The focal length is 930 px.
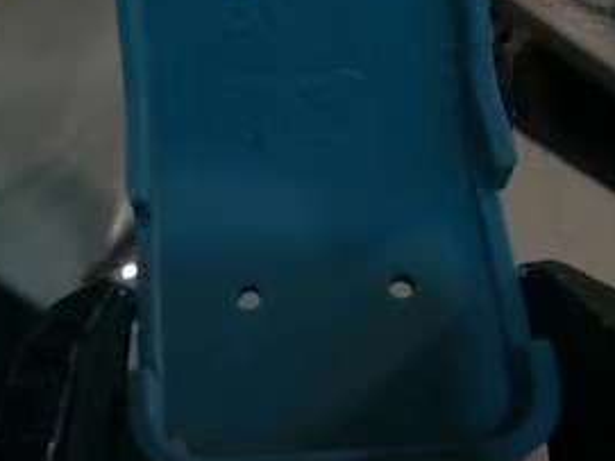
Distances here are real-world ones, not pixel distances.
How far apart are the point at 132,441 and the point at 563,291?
1.96 inches

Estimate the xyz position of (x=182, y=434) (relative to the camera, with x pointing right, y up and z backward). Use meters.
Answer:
(-0.013, -0.021, -0.100)

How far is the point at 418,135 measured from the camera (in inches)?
4.47

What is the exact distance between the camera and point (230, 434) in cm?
10.1

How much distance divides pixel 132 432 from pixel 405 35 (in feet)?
0.19

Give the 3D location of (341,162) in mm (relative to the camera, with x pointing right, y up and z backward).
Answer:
(4, 8, -114)

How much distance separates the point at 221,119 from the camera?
114 millimetres

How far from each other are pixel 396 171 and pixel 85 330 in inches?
1.60

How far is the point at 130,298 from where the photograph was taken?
4.57 inches

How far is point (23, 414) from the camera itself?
8.8 cm

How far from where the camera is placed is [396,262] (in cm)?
10.9

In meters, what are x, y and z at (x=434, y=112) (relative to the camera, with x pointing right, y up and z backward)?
(0.015, 0.014, -0.114)

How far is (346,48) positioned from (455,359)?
1.60 inches

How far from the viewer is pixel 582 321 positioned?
102 mm

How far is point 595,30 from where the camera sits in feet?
4.01

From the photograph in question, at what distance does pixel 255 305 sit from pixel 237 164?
0.02m

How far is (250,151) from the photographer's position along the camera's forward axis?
11.4 cm
